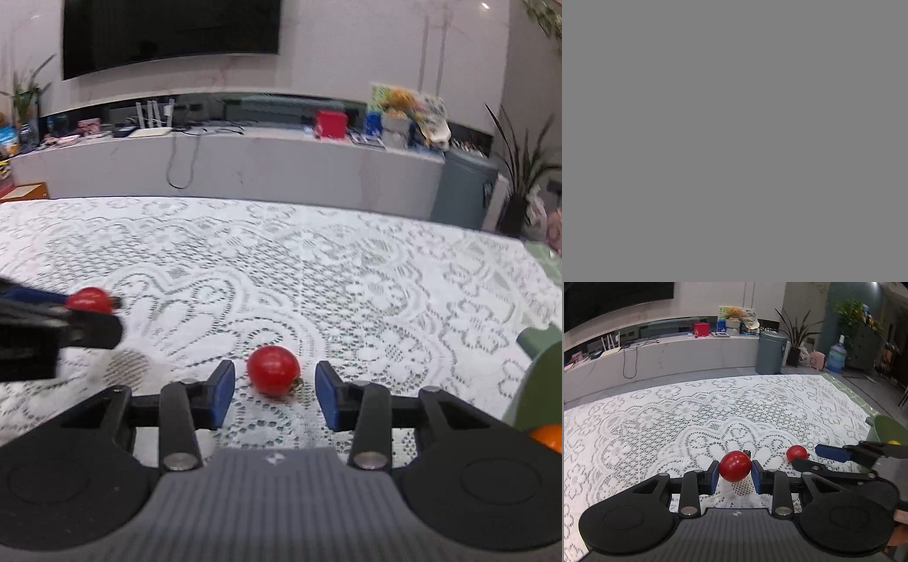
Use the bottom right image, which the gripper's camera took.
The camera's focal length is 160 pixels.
[request] Please determine whether the spot at <810, 320> is closer to the camera than the grey bin at pixel <771, 352>. Write 1 for yes and 0 for no.
[reply] 0
[request] Report the point-to-point distance between the red cherry tomato at pixel <735, 466> and the grey bin at pixel <771, 352>. Use cm. A rough figure will do. Number only.
[reply] 138
[request] Say the depth of the red cherry tomato at pixel <735, 466>. Use cm. A rough figure will do. Number only.
[reply] 15
[request] Camera-to-spot at <609, 371> range? Use cm. A rough figure will do. Number only.
[reply] 101
[request] How far is the spot at <842, 482> from me, looking through this camera? Use cm. A rough figure will do. Number only.
[reply] 11
[request] Would you say the spot at <624, 345> lies more than 200 cm from where the camera is? Write 1 for yes and 0 for no.
[reply] 0
[request] From where this photo was taken, how far away is the spot at <634, 369>? Use cm. A rough figure will do. Number only.
[reply] 112
[request] Give the depth of the spot at <835, 376> relative to the camera. Use cm. A rough figure will do. Number only.
[reply] 181
